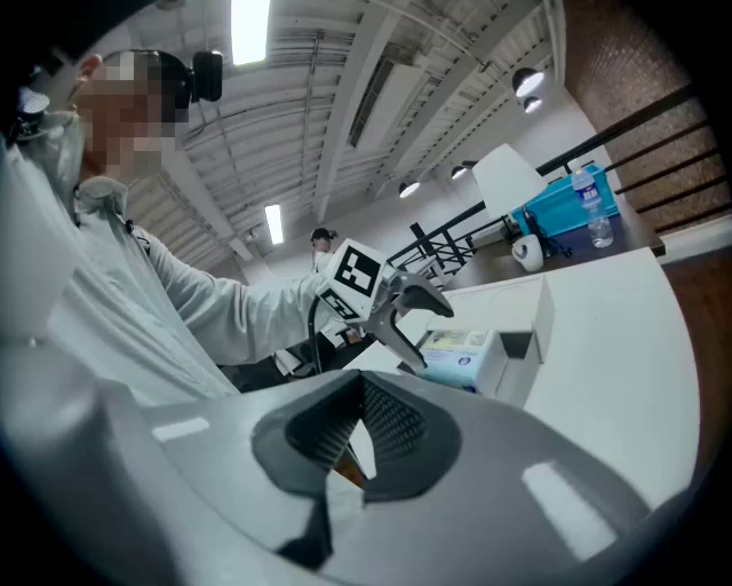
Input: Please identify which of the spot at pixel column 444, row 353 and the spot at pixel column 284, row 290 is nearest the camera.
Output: The spot at pixel column 444, row 353.
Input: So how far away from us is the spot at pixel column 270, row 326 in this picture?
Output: 28 cm.
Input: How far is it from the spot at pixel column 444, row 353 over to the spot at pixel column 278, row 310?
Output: 28 cm.
